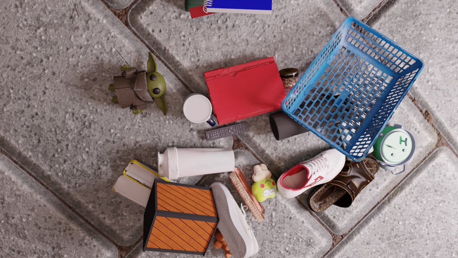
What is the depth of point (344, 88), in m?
0.88
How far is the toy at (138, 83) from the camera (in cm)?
91.4
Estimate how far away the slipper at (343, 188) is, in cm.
105.5
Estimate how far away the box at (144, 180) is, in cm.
99.1
